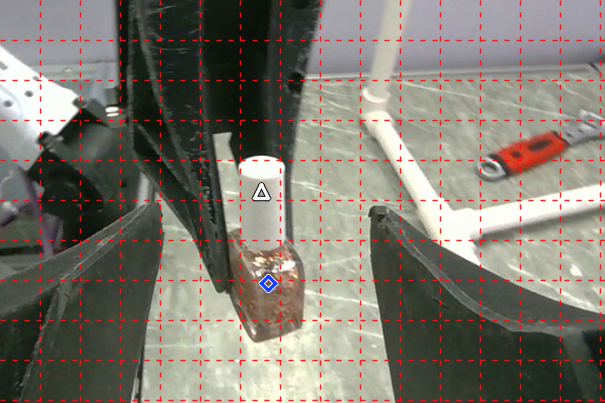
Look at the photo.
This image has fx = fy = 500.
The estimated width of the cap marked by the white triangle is 1.5 cm.
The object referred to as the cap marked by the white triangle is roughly 3.3 cm long.
